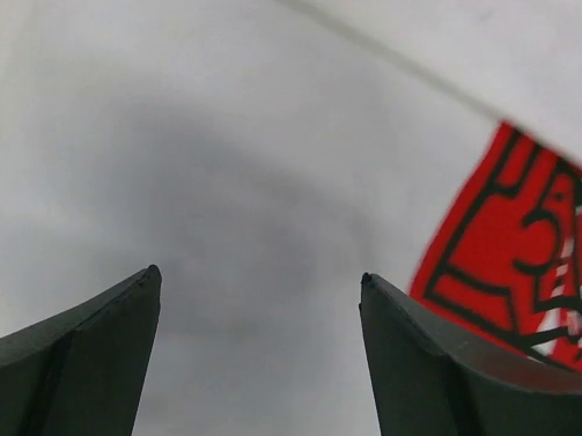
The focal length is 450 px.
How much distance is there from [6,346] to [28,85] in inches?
4.24

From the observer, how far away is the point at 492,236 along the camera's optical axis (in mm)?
243

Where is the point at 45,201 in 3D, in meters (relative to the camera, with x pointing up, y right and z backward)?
(0.006, -0.091, -0.164)

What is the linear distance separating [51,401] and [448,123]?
0.198m

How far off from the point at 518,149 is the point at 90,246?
0.690 feet

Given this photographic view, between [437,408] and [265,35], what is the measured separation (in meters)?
0.149

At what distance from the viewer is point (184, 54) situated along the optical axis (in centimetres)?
17.0

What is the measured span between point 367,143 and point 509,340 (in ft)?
0.505

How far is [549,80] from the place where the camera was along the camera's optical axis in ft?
0.763

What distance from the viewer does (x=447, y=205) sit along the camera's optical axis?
8.95 inches

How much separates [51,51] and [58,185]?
0.154 ft

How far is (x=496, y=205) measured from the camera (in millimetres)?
239

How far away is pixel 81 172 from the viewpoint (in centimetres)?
16.6

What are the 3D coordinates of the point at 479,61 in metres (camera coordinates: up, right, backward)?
(0.073, 0.089, -0.216)

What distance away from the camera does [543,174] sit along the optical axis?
0.245 metres

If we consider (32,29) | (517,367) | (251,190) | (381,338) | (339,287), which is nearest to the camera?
(517,367)

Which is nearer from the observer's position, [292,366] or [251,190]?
[251,190]

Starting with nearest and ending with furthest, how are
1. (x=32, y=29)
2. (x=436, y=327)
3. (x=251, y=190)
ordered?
(x=436, y=327), (x=32, y=29), (x=251, y=190)

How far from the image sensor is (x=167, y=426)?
20.2cm

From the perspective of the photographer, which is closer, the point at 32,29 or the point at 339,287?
the point at 32,29

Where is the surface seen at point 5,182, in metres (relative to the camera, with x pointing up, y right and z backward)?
(0.013, -0.102, -0.158)

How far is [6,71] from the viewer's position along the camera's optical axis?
0.151 metres
